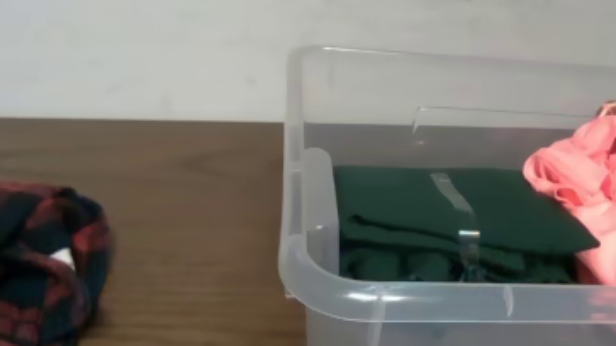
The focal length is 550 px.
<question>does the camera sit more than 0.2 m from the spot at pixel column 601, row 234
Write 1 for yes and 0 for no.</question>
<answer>1</answer>
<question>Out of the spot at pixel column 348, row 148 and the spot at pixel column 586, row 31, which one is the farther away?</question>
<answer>The spot at pixel column 586, row 31.</answer>
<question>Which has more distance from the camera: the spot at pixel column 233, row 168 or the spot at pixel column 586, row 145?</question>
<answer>The spot at pixel column 233, row 168.</answer>
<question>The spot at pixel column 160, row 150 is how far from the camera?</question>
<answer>About 0.553 m.</answer>
